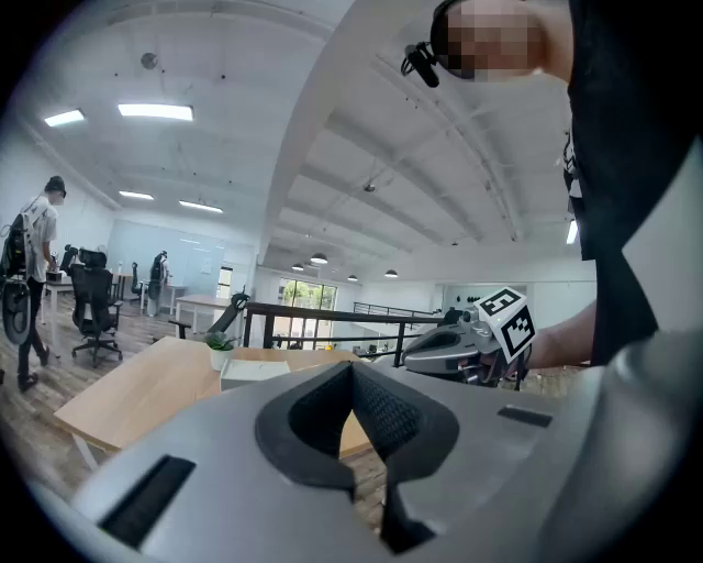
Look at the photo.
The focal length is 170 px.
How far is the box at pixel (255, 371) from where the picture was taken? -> 523 millimetres
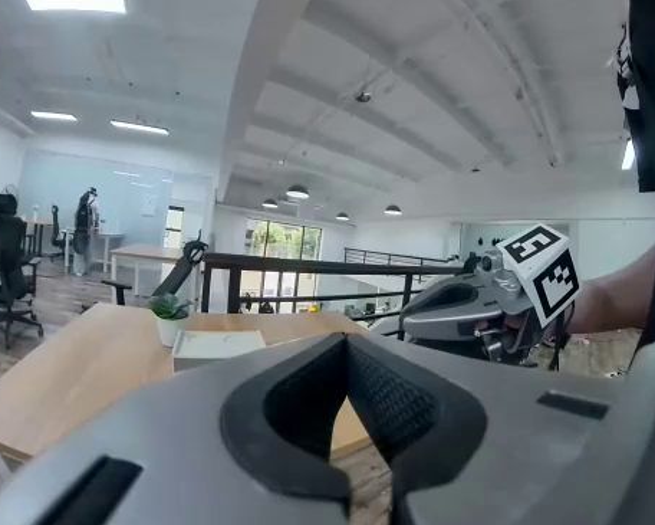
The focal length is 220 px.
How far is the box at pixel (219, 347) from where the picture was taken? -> 571 millimetres
